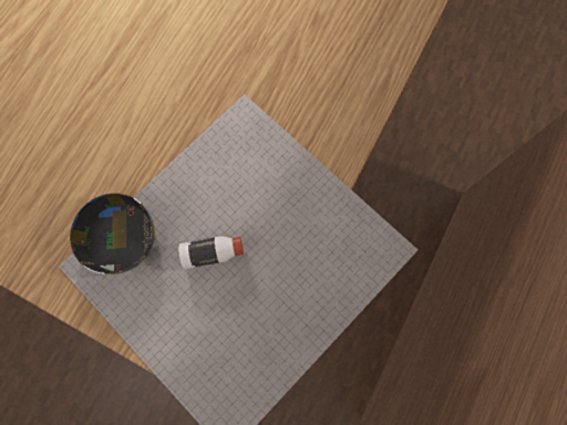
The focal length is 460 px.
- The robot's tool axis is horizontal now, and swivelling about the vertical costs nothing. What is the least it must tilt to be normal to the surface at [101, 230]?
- Roughly 90 deg
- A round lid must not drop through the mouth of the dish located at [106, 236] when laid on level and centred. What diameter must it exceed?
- Roughly 0.130 m
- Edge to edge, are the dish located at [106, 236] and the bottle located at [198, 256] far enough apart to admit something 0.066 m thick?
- Nope
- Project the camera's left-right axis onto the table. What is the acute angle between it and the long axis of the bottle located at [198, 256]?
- Roughly 10 deg
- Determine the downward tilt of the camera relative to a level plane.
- Roughly 76 deg
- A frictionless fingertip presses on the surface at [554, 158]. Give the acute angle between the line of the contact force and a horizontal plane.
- Roughly 0 deg
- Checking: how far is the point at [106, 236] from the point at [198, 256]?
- Roughly 0.175 m
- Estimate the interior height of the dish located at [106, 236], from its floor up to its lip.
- Roughly 0.040 m
